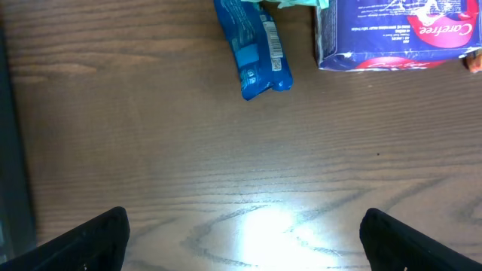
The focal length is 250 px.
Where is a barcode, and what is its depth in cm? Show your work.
Position in the image: (269, 27)
Edge pixels: (269, 21), (277, 57)
Span in pixels = sqrt((277 - 269)^2 + (57 - 21)^2) = 37 px
True span: about 3.5 cm
Distance from the camera = focal length * true span / span in pixels = 250 * 3.5 / 37 = 23.6 cm
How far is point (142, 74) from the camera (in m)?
0.274
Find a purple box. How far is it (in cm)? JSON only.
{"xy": [380, 35], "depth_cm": 20.9}
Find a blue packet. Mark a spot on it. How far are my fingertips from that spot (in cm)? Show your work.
Where the fingertips would meet: pixel (240, 222), depth: about 9.5 cm
Blue packet: pixel (246, 22), depth: about 23.5 cm
Forward = object depth - fingertip depth = 23.5 - 9.5 = 14.0 cm
Right of the fingertips: about 0.5 cm
Down from the fingertips: about -14.3 cm
Total distance = sqrt(forward^2 + right^2 + down^2) = sqrt(14.0^2 + 0.5^2 + (-14.3)^2) = 20.0 cm
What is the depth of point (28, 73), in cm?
27.9
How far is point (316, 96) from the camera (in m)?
0.268
